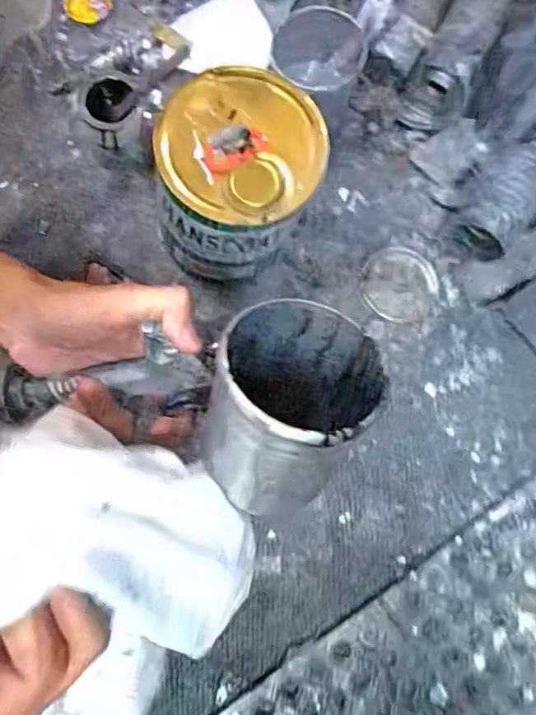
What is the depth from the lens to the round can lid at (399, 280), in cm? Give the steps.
Opposite edges: (359, 285), (439, 285)
True span across the line of sight ≈ 9.9 cm
Span in the image = 439 - 359 = 80 px
Focal length ≈ 610 px
Distance = focal length · true span / span in the image = 610 · 9.9 / 80 = 75.5 cm
